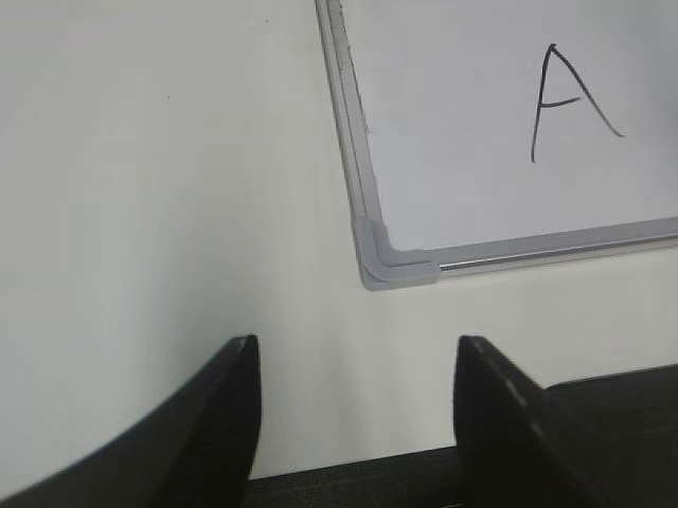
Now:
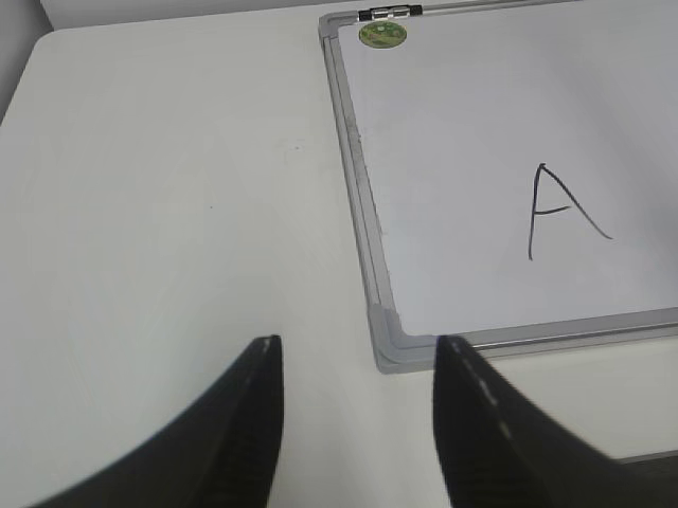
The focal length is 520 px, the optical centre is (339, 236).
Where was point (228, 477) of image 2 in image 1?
on the gripper
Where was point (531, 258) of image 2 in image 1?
[533, 161]
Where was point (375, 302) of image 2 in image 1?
[361, 213]
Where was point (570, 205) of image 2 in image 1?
[580, 96]
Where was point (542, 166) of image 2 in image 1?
[553, 48]
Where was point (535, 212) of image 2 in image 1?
[541, 104]
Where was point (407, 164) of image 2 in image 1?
[397, 44]
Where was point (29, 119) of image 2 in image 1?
out of view
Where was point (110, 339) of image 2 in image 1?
[64, 257]
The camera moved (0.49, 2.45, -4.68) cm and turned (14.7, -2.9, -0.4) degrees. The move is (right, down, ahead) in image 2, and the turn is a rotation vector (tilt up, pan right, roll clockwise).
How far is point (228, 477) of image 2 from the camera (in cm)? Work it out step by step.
In image 1: it moves with the camera, so can't triangulate
Estimated depth ≈ 7.7 cm
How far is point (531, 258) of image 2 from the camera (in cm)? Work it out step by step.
In image 1: (533, 161)
Lens distortion: small
Without the rotation = (533, 161) rotated by (-14.7, 2.9, 0.4) degrees = (563, 297)
Disparity in y = 297 − 258 = 39 px
Pixels from centre = 297 − 236 = 61 px
Depth = (focal length × move down − pixels from centre × move ahead) / disparity = (520 × 2.45 − 61 × (-4.68)) / 39 = (1274 − (-285.48)) / 39 = 1559.48 / 39 = 40.0 cm
